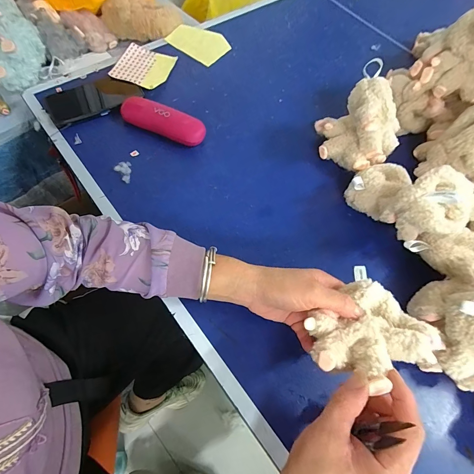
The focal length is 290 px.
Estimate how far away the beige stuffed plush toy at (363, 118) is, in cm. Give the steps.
Edge pixels: (368, 63), (368, 168)
Physical span across the view ≈ 16.6 cm
Span in the image = 168 - 63 = 105 px
Distance = focal length · physical span / span in the image = 290 · 16.6 / 105 = 45.8 cm
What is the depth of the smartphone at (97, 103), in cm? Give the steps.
Edge pixels: (49, 115), (137, 87)
Physical span across the view ≈ 17.0 cm
Span in the image = √((137 - 49)² + (115 - 87)²) = 92 px
Distance = focal length · physical span / span in the image = 290 · 17.0 / 92 = 53.6 cm
